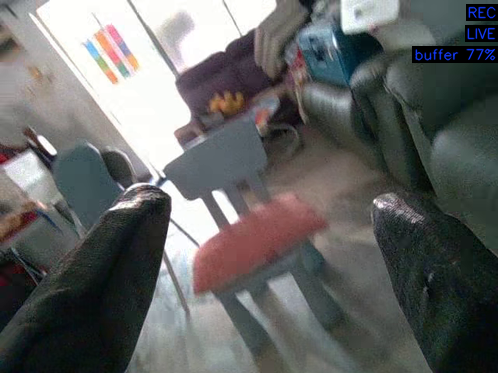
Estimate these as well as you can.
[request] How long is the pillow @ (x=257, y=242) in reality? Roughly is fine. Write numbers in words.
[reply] Four hundred five millimetres.
